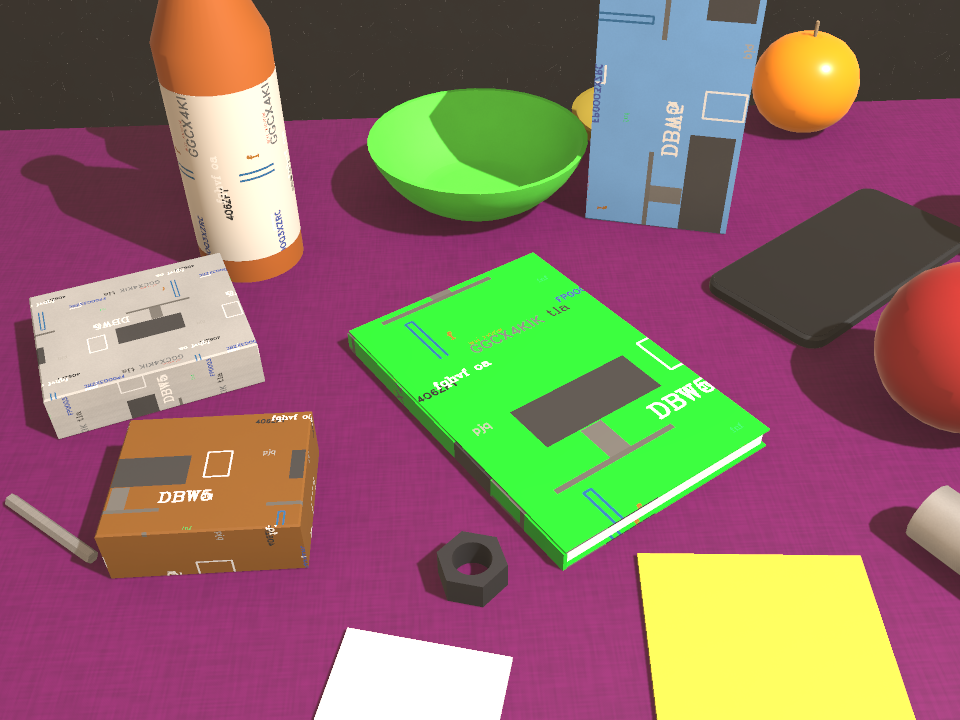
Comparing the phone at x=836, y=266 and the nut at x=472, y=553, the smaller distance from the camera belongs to the nut.
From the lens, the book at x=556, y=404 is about 467 mm away.
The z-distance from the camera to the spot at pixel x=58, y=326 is 495 mm.
